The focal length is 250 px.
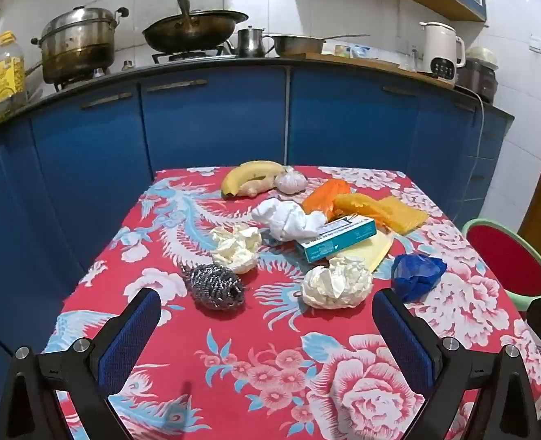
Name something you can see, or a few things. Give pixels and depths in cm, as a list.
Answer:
- teal carton [336,238]: 26.7 cm
- white crumpled tissue [287,218]: 28.3 cm
- red floral tablecloth [274,379]: 17.4 cm
- banana [250,175]: 45.9 cm
- garlic bulb [292,181]: 42.1 cm
- steel scouring ball [215,285]: 21.3 cm

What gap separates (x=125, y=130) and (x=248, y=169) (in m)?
0.372

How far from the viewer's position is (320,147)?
70.0cm

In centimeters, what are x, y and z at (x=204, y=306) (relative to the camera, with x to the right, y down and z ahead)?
(-6.6, 8.7, 23.7)

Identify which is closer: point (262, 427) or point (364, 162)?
point (262, 427)

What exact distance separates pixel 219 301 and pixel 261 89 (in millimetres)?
546

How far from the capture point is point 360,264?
216 millimetres

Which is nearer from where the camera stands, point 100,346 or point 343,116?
point 100,346

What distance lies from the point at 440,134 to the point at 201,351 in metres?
1.008

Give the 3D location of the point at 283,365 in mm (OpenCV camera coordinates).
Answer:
(11, 122, 186)

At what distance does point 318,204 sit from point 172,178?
0.321m

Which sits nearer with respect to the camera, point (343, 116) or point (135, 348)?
point (135, 348)

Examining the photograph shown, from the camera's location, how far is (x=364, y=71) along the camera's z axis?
591mm

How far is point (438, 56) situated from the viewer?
0.697 meters

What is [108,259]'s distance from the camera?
284mm

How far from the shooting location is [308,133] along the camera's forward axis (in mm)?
670

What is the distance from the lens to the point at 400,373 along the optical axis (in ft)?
0.552

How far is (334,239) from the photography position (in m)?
0.267
